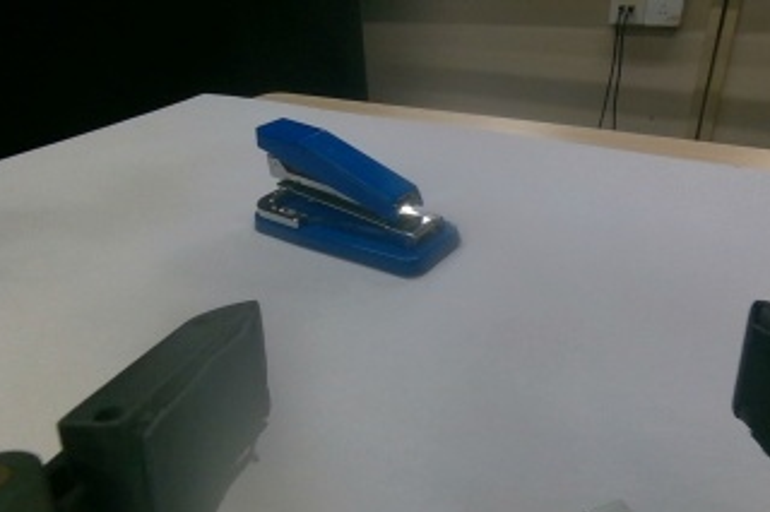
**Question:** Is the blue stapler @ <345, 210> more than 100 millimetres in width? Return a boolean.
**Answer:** false

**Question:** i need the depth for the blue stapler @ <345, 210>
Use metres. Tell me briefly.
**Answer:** The distance between the lens and the blue stapler @ <345, 210> is 0.298 metres.

